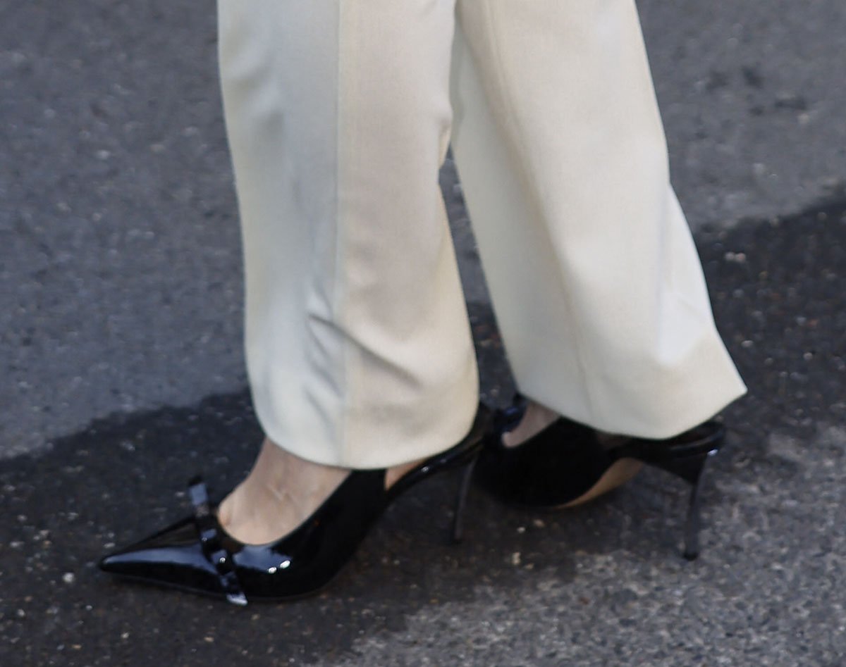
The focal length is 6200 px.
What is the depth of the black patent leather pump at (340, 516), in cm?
373.6
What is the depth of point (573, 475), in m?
3.783
